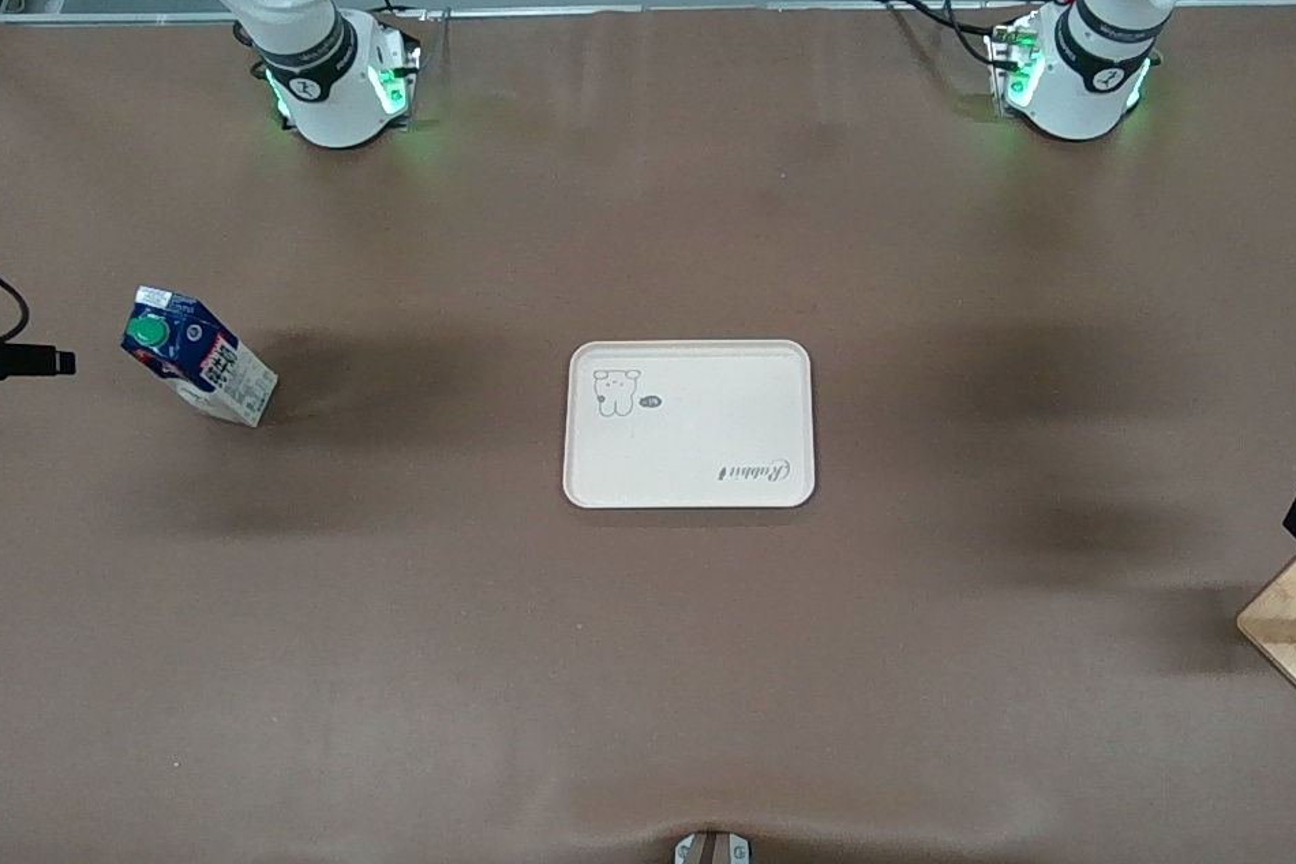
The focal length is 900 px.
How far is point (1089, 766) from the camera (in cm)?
97.9
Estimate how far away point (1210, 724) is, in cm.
99.4
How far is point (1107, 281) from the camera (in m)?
1.185
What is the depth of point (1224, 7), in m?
1.347
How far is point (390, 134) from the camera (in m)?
1.291
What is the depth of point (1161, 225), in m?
1.215
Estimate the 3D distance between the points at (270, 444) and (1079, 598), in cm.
99.9
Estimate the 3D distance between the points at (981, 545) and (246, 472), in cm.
90.2
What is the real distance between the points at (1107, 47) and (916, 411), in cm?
50.7
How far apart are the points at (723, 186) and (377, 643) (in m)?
0.733
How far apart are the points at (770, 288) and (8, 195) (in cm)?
108.0
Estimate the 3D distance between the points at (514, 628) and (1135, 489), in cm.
76.1
